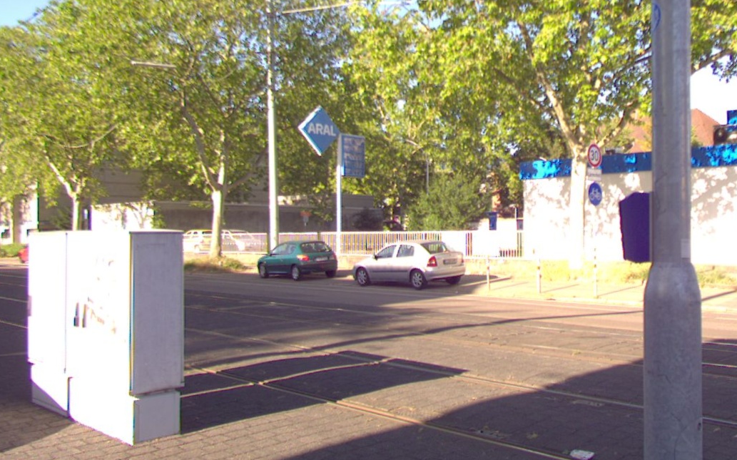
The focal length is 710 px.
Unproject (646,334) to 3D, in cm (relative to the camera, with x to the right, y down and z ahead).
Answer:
(383, 141, 934)

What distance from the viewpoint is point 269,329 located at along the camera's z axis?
11012 mm

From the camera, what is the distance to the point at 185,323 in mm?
5238

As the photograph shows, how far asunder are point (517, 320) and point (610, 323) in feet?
4.97

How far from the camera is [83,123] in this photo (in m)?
37.2

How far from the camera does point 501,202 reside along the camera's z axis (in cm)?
7078

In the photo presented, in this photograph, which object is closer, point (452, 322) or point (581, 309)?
point (452, 322)

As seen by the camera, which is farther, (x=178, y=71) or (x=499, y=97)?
(x=178, y=71)

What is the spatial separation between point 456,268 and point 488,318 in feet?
32.7

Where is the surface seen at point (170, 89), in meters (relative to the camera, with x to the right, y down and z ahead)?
(-9.76, -6.93, 37.97)

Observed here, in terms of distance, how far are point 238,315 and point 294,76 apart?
22.6 metres

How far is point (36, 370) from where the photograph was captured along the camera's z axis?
8.11 meters

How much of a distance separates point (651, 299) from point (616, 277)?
3054 millimetres

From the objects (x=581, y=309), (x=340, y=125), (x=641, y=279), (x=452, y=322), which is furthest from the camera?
(x=340, y=125)

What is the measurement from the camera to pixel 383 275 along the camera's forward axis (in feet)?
73.9

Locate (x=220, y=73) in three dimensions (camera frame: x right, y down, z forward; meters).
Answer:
(-7.31, -7.74, 37.65)

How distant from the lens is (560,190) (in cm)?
2691

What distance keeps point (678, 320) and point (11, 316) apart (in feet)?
39.5

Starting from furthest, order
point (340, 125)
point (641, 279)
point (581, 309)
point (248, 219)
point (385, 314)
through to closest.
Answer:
point (248, 219)
point (340, 125)
point (641, 279)
point (581, 309)
point (385, 314)

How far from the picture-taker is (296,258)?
26.5 m

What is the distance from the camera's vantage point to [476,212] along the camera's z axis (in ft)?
111

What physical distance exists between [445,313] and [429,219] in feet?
70.3

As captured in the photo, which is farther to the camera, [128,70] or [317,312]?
[128,70]
